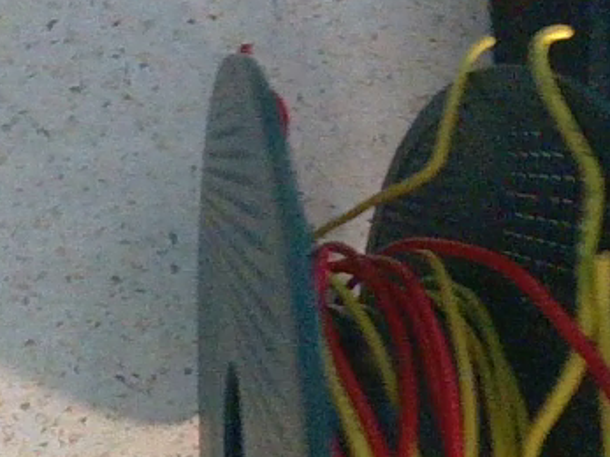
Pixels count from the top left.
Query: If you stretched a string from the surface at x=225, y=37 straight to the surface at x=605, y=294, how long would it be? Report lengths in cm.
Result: 18.0 centimetres
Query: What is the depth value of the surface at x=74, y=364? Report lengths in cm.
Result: 25.4 centimetres
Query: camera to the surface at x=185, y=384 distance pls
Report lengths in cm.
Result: 26.3 centimetres
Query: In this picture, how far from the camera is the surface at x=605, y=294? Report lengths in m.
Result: 0.143 metres
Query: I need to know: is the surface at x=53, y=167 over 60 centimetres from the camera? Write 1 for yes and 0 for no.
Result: 0
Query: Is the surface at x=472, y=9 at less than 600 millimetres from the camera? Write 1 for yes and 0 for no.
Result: 1
